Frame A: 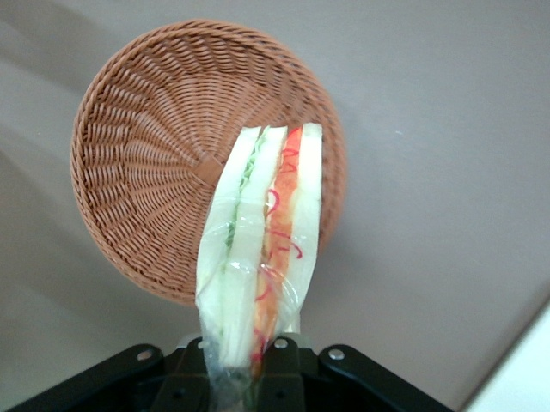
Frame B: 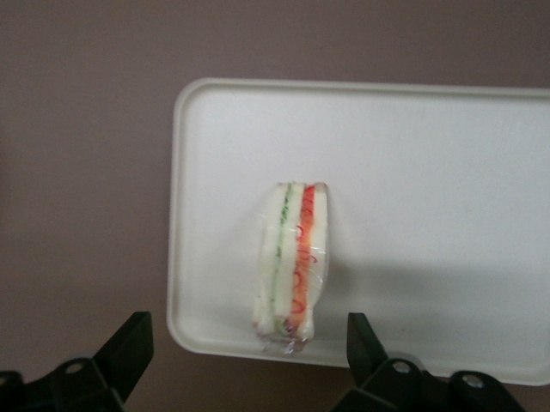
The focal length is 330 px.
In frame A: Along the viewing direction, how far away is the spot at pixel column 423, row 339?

Relative to the camera, the spot at pixel column 423, row 339 sits at a depth of 39.9 cm.

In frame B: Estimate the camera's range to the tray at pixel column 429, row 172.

The tray at pixel column 429, row 172 has a depth from the camera of 30.6 cm.

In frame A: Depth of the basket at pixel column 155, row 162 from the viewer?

The basket at pixel column 155, row 162 appears at a camera distance of 38.6 cm.

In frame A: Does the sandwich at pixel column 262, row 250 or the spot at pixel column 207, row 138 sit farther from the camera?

Checking the sandwich at pixel column 262, row 250 against the spot at pixel column 207, row 138, the farther from the camera turns out to be the spot at pixel column 207, row 138.

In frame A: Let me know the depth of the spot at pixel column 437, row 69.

From where the picture was taken, the spot at pixel column 437, row 69 is about 34.8 cm away.

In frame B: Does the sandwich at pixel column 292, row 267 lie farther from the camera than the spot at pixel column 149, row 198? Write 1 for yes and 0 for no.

0

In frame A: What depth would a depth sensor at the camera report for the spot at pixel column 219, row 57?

The camera is separated from the spot at pixel column 219, row 57 by 34.2 cm.

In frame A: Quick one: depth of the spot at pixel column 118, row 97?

Seen from the camera, the spot at pixel column 118, row 97 lies at a depth of 35.7 cm.

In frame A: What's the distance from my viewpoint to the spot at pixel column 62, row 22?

The depth of the spot at pixel column 62, row 22 is 38.7 cm.

